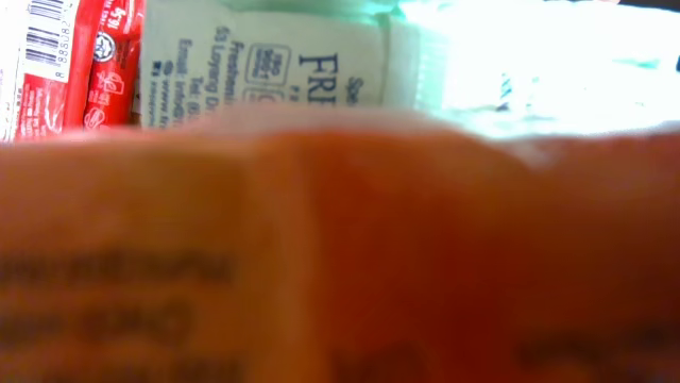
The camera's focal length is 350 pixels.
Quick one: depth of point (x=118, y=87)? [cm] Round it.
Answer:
10 centimetres.
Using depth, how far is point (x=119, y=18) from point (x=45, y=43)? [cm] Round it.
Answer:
2 centimetres.
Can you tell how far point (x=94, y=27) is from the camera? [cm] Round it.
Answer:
9 centimetres.
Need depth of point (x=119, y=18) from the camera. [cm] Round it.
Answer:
10 centimetres.
